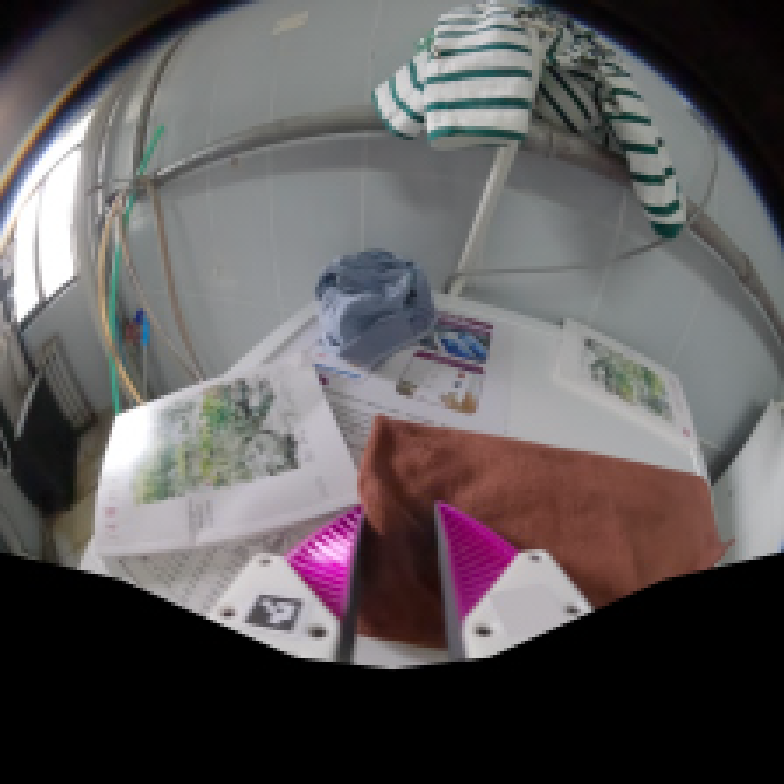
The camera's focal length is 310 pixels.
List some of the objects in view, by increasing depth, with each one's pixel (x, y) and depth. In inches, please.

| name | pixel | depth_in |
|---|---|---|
| brown cloth | [617, 526] | 6.4 |
| white book | [264, 449] | 8.5 |
| metal pipe | [505, 159] | 9.1 |
| blue crumpled cloth | [372, 306] | 13.0 |
| white book | [593, 365] | 13.0 |

